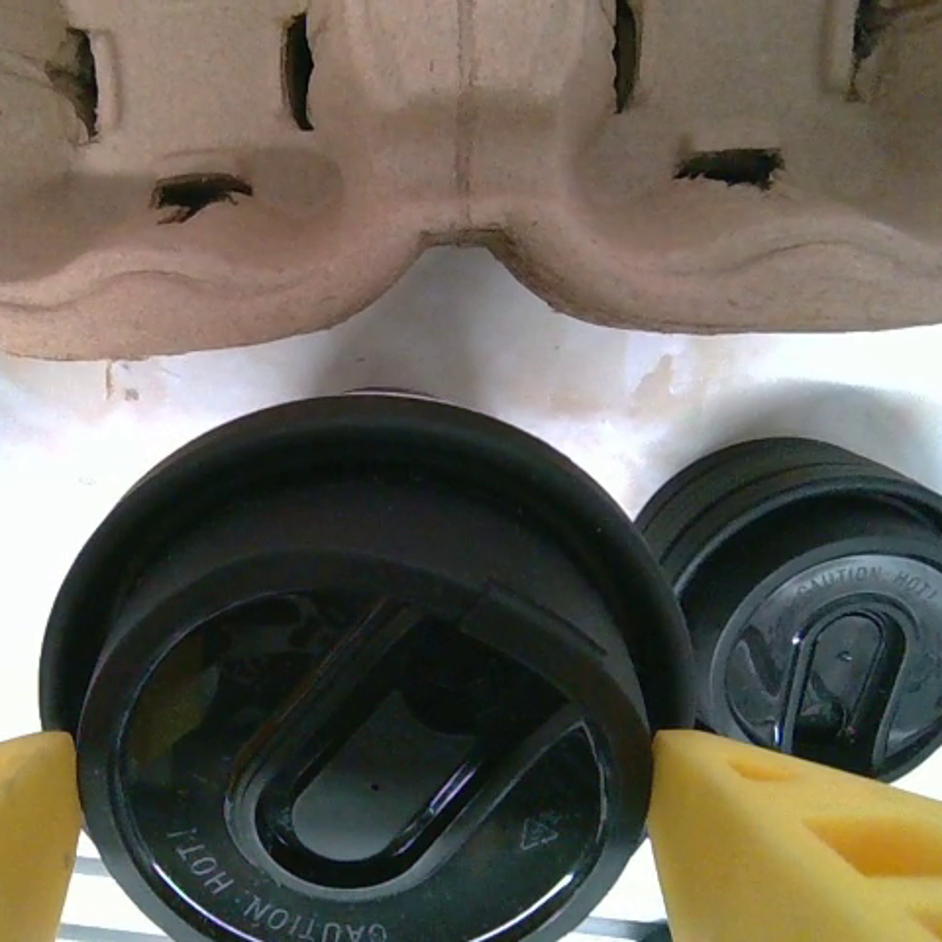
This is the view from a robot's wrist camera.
From the camera's view, is it untrue that the round black plastic lid @ (827, 577) is not to the right of the brown pulp cup carrier @ (87, 177)? yes
To crop this photo so the round black plastic lid @ (827, 577) is cut out but the brown pulp cup carrier @ (87, 177) stays in, which side should be trimmed: right or left? right
